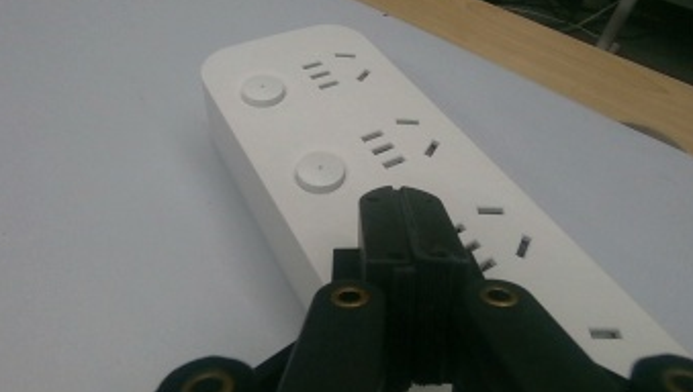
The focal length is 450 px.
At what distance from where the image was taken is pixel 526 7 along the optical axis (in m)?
1.629

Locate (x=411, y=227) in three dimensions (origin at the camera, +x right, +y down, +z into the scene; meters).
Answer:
(0.012, 0.006, 0.083)

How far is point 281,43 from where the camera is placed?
0.172 m

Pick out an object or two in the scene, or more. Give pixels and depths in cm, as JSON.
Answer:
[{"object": "strip", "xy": [324, 127], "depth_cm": 14.3}]

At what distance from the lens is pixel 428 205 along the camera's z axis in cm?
9.2

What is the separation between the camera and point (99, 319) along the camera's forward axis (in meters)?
0.131

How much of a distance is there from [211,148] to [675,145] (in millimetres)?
230

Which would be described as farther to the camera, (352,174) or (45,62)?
(45,62)

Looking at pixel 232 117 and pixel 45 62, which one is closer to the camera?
pixel 232 117

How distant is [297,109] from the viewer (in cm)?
14.8

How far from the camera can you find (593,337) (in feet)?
0.351

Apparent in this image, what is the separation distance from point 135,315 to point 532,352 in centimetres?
11.6

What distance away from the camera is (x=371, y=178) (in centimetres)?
13.1

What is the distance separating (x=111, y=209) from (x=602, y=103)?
0.822 feet

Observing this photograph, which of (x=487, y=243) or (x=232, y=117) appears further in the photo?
(x=232, y=117)

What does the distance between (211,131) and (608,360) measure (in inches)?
5.75

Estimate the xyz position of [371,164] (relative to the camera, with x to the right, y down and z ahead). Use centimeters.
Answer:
(0.7, -1.0, 13.4)

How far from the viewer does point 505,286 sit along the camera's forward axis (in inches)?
2.82
